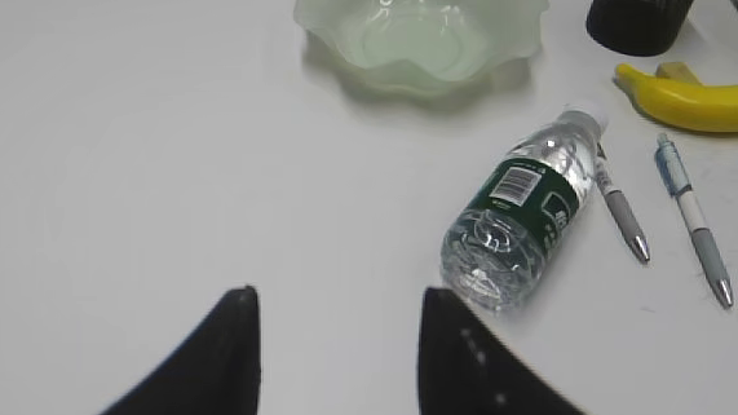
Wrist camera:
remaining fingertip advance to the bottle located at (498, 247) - 223 mm.
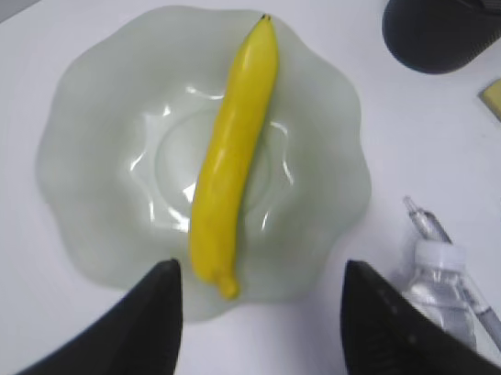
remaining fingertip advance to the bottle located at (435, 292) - 151 mm.
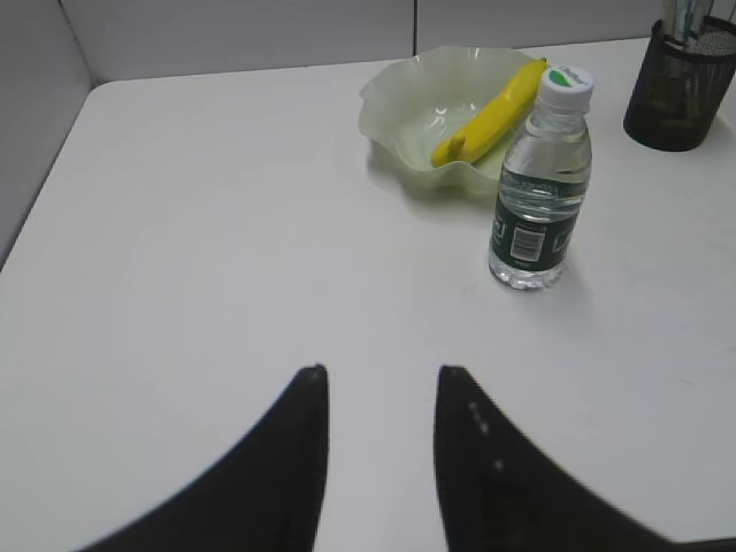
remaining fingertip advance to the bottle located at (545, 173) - 259 mm.
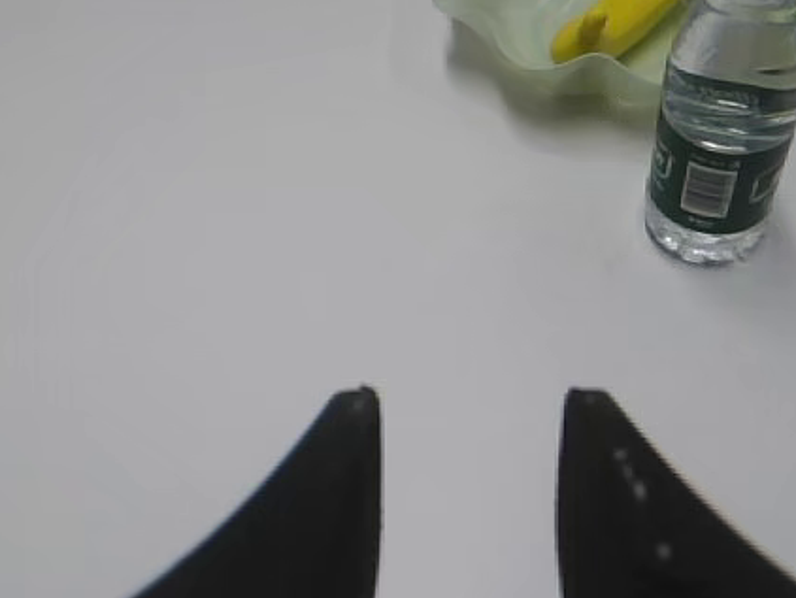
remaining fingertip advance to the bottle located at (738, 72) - 259 mm.
